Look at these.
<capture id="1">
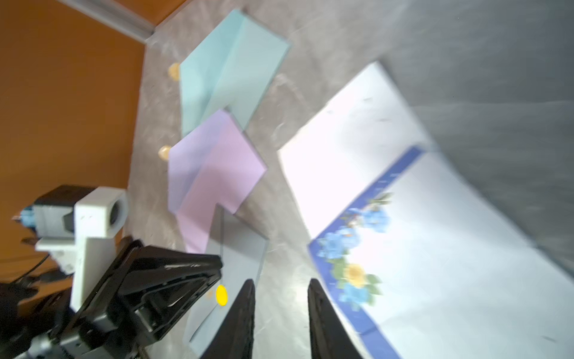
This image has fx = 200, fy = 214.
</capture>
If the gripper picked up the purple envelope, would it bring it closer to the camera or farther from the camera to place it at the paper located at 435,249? closer
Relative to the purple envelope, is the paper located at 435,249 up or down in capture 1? down
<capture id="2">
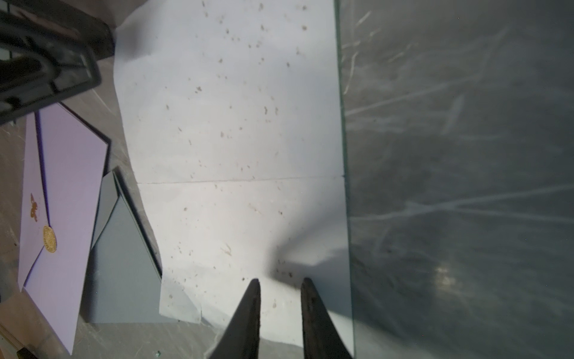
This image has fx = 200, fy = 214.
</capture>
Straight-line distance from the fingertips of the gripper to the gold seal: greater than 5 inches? yes
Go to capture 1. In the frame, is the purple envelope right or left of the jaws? left
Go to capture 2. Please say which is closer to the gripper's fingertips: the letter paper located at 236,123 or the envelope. letter paper
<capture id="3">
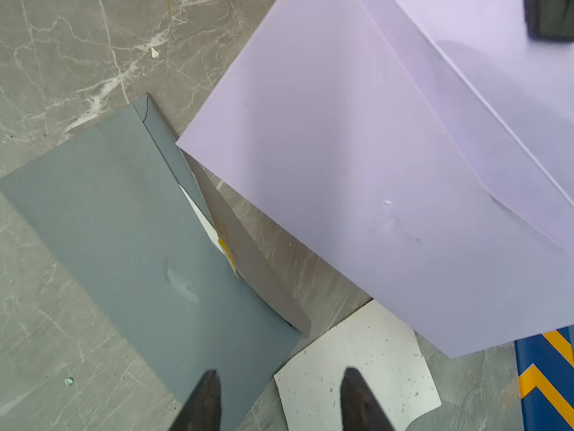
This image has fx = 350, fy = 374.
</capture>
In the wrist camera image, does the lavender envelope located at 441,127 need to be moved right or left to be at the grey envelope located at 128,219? left
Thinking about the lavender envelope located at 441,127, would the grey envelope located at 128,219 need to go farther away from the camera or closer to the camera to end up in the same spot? closer
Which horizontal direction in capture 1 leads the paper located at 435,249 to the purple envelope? left
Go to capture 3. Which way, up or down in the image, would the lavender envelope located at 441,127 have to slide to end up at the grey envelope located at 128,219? down
